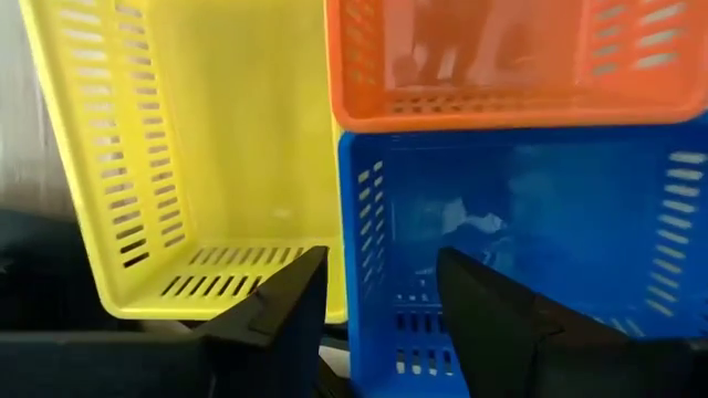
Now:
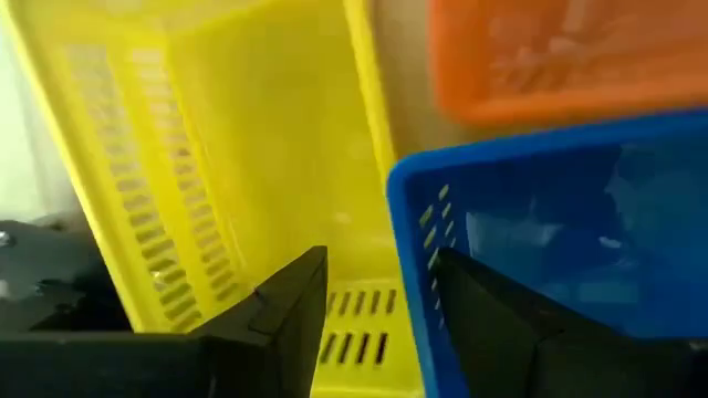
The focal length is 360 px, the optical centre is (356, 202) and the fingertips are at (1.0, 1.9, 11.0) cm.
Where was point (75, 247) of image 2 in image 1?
[7, 216]
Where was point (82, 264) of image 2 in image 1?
[14, 235]
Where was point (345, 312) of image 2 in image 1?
[271, 261]
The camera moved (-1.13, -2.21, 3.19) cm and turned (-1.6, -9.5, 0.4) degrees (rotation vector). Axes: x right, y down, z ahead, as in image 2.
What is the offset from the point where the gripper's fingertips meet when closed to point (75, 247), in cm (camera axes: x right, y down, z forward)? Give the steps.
In image 1: (7, 216)
Lens distortion: small
With the camera's turn undone = (7, 216) rotated by (1.6, 9.5, -0.4) degrees = (108, 207)
Disparity in y = 207 - 247 = -40 px
Pixels from centre = 207 - 202 = 5 px
Depth = (focal length * move down - pixels from centre * move ahead) / disparity = (360 * (-2.21) - 5 * 3.19) / (-40) = (-795.6 - 15.95) / (-40) = -811.55 / (-40) = 20.3 cm
Right of the camera: about -16.1 cm
Down from the camera: about 2.6 cm
Offset = (right, down, depth) - fingertips = (-16.1, 2.6, 20.3) - (1.0, 1.9, 11.0) = (-17.1, 0.7, 9.3) cm
Between the fingers? no
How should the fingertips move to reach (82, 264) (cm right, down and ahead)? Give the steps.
In image 1: (14, 235)
Lens distortion: small
With the camera's turn undone = (14, 235) rotated by (1.6, 9.5, -0.4) degrees = (114, 223)
Disparity in y = 223 - 264 = -41 px
Pixels from centre = 223 - 202 = 21 px
Depth = (focal length * move down - pixels from centre * move ahead) / disparity = (360 * (-2.21) - 21 * 3.19) / (-41) = (-795.6 - 66.99) / (-41) = -862.59 / (-41) = 21.0 cm
Right of the camera: about -16.2 cm
Down from the camera: about 3.7 cm
Offset = (right, down, depth) - fingertips = (-16.2, 3.7, 21.0) - (1.0, 1.9, 11.0) = (-17.2, 1.8, 10.0) cm
Between the fingers? no
